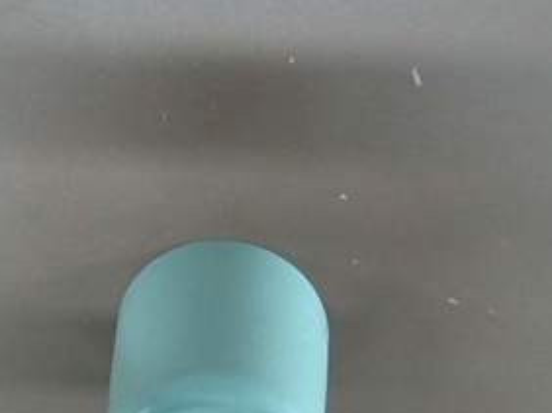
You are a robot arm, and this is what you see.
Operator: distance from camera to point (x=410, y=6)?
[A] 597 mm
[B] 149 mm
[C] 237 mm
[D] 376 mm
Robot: C
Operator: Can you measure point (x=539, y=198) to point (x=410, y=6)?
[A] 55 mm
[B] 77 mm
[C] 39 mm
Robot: B
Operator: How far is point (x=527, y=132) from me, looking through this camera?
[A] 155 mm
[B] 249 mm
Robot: B
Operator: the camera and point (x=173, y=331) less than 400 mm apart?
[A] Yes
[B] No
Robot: A
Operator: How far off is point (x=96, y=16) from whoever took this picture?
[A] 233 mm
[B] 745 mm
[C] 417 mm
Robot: A
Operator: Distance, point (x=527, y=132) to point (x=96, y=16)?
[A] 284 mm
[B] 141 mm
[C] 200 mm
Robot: B
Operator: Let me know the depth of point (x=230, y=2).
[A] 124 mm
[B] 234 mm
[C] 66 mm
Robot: B
